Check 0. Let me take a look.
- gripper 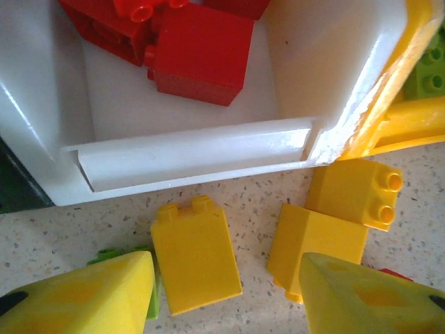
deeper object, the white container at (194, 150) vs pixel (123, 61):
pixel (123, 61)
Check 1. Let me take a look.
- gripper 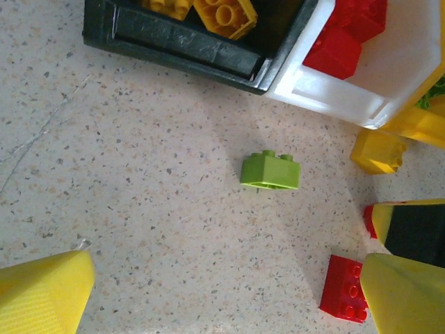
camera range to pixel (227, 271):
20 cm
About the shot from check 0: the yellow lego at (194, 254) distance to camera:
11 cm
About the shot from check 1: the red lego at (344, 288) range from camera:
22 cm
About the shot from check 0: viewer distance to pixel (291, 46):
13 cm
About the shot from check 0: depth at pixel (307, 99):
12 cm
